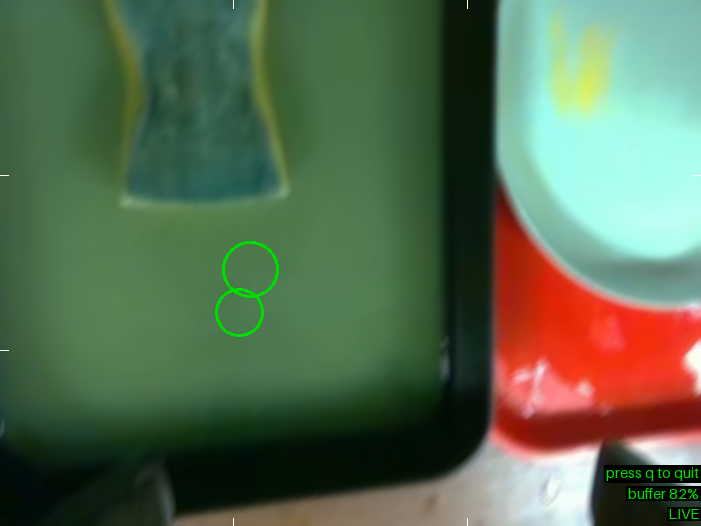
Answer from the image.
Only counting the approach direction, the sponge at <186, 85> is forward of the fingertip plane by fourteen centimetres.
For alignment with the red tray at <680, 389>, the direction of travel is right.
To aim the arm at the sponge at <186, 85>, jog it six centimetres left and three centimetres up.
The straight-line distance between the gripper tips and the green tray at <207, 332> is seventeen centimetres.
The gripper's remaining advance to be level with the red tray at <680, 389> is eighteen centimetres.
